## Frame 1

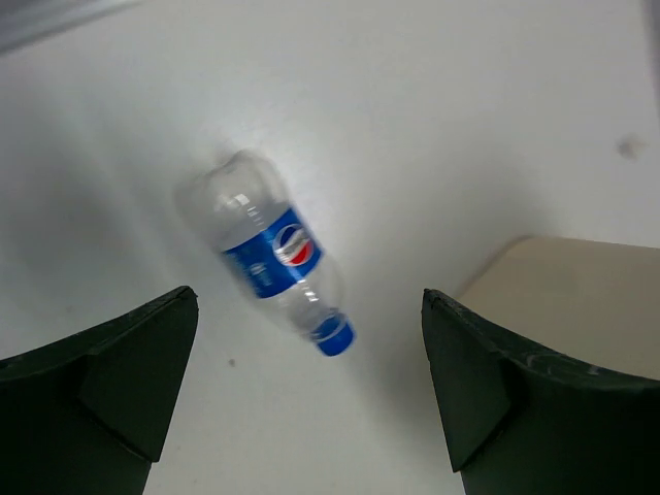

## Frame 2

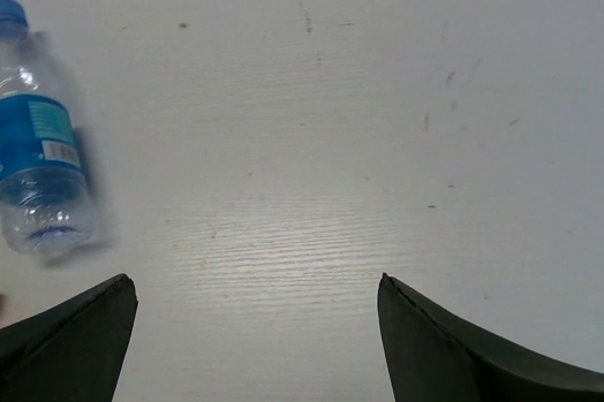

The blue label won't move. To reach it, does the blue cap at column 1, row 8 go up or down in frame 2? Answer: down
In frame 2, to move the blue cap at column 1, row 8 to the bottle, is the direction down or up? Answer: down
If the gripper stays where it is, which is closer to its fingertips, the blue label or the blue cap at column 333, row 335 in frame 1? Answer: the blue label
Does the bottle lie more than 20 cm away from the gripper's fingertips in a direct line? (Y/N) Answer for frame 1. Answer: N
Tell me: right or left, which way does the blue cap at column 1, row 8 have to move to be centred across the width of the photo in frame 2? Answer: right
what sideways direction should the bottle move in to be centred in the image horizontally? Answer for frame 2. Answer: right
